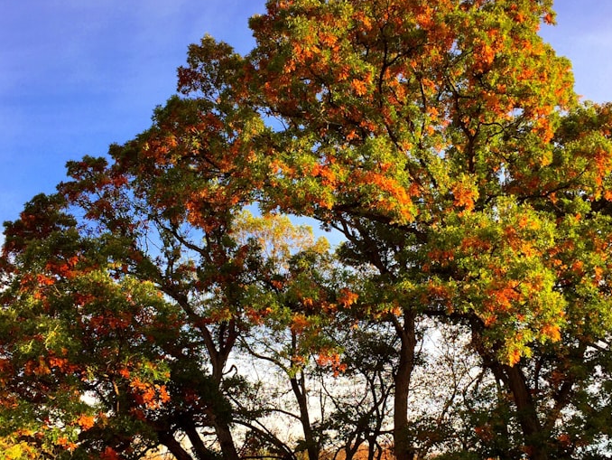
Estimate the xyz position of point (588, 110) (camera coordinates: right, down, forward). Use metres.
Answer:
(6.63, -2.78, 13.09)

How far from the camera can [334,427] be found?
1458cm

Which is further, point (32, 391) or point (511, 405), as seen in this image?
point (511, 405)

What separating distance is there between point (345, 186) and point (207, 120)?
4534 millimetres

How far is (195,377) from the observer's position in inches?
461

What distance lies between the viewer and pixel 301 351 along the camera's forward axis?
410 inches

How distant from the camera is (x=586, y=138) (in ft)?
35.1

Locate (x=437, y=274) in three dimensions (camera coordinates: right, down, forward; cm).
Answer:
(242, 82, 1020)

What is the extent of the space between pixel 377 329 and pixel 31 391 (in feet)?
29.6

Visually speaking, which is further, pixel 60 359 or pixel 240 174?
pixel 240 174

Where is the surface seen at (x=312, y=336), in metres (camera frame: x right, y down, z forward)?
(0.13, 1.95, 10.16)

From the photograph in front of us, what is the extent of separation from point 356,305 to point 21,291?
611 centimetres

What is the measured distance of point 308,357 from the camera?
10.5 m

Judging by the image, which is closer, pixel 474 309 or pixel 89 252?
pixel 474 309

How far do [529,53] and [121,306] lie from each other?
347 inches

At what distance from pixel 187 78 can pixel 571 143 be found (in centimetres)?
890

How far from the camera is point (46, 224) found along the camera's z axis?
13.2 m

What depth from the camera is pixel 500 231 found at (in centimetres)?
899

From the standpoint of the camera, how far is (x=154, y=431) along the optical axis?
400 inches

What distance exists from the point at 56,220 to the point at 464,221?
9232mm

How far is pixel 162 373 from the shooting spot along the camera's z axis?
9.71m
